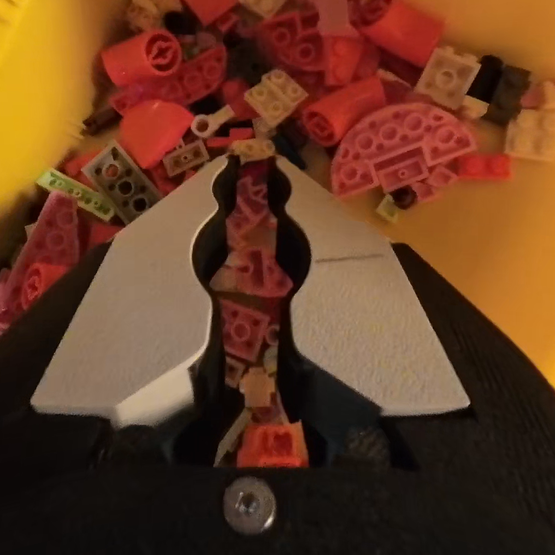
Input: What's the depth to point x=303, y=388? In inches, please. A rough figure will do.
Output: 3
Input: Check which of point x=195, y=255 and point x=103, y=365 is farther from the camera.
Output: point x=195, y=255
Input: Which has the larger distance to the camera, point x=41, y=365 or point x=282, y=175?
Output: point x=282, y=175
